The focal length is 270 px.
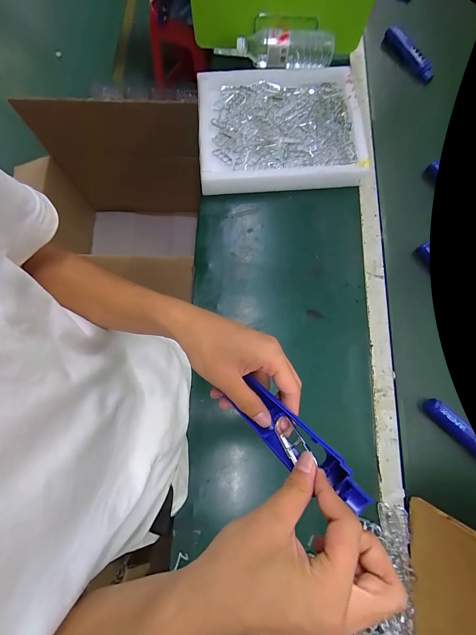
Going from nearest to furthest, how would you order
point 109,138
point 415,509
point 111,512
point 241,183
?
1. point 111,512
2. point 415,509
3. point 241,183
4. point 109,138

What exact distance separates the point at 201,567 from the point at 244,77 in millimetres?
869

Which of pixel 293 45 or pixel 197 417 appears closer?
pixel 197 417

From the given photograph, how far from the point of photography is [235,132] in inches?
23.86

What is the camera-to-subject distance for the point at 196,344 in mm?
242

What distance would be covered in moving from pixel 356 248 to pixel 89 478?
22.98 inches

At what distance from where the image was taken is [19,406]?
0.17 m

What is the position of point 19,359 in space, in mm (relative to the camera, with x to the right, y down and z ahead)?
(-135, 26, 170)

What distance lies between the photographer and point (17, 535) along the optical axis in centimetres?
17.5

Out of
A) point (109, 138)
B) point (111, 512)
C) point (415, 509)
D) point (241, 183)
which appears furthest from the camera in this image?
point (109, 138)

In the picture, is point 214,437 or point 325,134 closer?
point 214,437

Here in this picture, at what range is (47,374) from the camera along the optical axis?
0.634 ft

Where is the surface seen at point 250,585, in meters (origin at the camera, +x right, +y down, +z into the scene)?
(0.007, 0.157, 0.161)

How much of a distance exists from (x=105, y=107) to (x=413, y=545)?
1.20 m

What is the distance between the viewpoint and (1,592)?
0.16 m

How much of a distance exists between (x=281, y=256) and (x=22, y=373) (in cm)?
49.0

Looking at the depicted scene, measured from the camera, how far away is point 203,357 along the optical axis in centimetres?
24.0

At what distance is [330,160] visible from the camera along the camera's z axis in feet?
1.95

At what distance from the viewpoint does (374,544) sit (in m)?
0.19

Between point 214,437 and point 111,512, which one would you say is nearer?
point 111,512

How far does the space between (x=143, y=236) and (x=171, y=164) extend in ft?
1.47

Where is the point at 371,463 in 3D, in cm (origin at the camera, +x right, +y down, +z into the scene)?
(23.5, 25.7, 48.2)

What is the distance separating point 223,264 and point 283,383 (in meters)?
0.37
